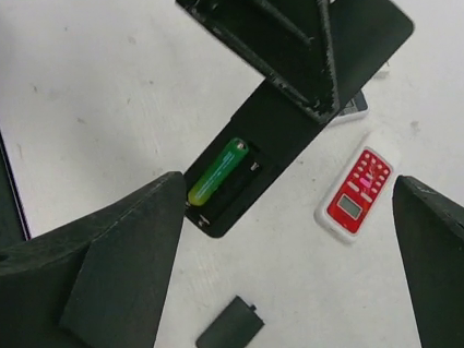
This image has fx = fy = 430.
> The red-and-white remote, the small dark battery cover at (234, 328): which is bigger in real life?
the red-and-white remote
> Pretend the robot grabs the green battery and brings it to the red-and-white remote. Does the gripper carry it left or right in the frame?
right
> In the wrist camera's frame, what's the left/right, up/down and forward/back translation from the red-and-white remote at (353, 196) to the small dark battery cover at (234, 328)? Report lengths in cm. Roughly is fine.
left by 12 cm; down by 11 cm; back by 8 cm
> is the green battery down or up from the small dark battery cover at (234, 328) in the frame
up
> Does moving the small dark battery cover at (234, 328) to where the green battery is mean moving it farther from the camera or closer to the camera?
closer
